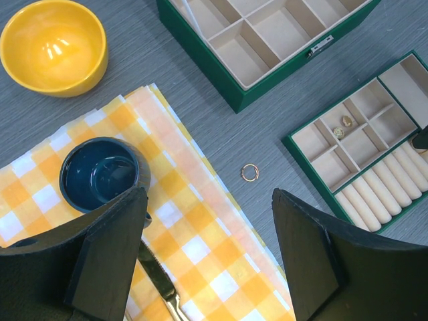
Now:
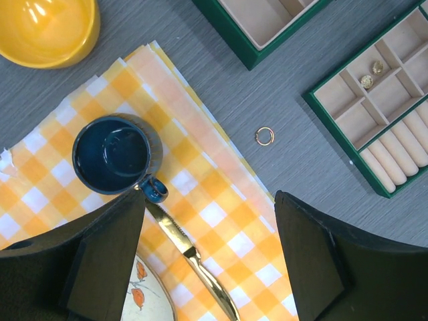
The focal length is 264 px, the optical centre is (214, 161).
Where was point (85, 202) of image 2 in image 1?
hidden
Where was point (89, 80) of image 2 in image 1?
[89, 112]
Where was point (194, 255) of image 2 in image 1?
[173, 297]
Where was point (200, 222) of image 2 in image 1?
[183, 258]
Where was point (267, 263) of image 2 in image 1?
[252, 309]
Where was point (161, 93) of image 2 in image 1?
[154, 127]
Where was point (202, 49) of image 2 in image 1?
[195, 93]
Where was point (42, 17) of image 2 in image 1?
[57, 56]
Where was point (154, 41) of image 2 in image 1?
[153, 84]
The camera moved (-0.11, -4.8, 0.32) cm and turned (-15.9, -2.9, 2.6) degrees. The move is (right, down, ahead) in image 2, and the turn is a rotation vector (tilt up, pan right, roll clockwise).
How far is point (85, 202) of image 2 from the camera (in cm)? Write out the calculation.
In image 1: hidden, so can't triangulate
Depth ~ 31.5 cm
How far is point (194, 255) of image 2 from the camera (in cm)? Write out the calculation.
In image 1: (173, 297)
Lens distortion: small
Without the rotation = (173, 297) rotated by (15.9, 2.9, -2.6) degrees = (194, 215)
Shift in y = 215 - 255 = -40 px
Pixels from centre = 215 - 161 = 54 px
Depth = (focal length * move down - pixels from centre * move ahead) / shift = (264 * (-4.8) - 54 * 0.32) / (-40) = (-1267.2 - 17.28) / (-40) = -1284.48 / (-40) = 32.1 cm
